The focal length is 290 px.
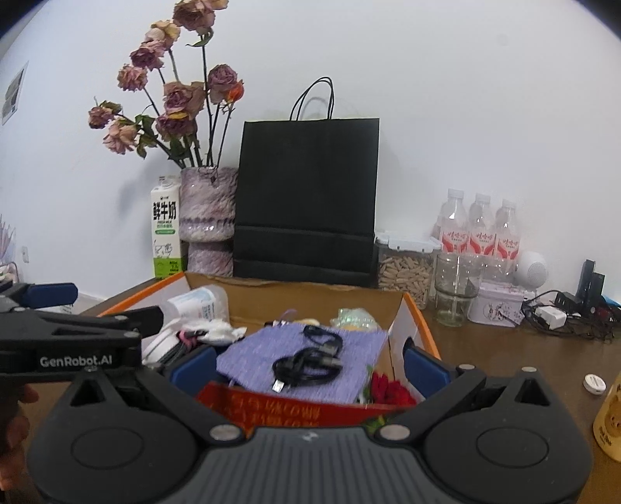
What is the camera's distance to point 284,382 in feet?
0.69

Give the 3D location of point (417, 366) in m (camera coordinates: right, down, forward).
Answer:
(0.047, 0.039, 0.119)

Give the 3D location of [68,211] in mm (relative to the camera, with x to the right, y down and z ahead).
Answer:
(-897, -256, 763)

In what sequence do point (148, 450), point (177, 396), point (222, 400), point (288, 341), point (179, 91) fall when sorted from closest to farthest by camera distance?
1. point (148, 450)
2. point (177, 396)
3. point (222, 400)
4. point (288, 341)
5. point (179, 91)

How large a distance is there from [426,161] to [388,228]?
16.3cm

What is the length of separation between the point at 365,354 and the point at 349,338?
0.095ft

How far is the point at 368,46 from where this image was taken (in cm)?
45.9

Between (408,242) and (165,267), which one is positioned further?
(165,267)

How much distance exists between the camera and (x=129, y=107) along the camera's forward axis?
60.8cm

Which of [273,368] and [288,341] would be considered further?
[288,341]

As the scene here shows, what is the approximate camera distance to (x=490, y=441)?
4.6 centimetres

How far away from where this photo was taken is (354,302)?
1.254 ft

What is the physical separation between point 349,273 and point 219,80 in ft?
1.32

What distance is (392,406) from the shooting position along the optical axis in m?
0.16

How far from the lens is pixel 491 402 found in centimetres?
7.6

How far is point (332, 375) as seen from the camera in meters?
0.21

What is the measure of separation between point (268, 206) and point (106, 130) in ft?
2.23

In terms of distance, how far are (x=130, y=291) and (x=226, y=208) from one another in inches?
10.50

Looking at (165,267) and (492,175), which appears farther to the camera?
(165,267)

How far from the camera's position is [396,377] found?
29.3 centimetres

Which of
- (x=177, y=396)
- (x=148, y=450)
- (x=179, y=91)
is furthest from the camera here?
(x=179, y=91)

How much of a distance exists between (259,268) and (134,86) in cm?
46.9

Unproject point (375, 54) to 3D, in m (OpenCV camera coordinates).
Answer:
(0.136, -0.479, 0.463)
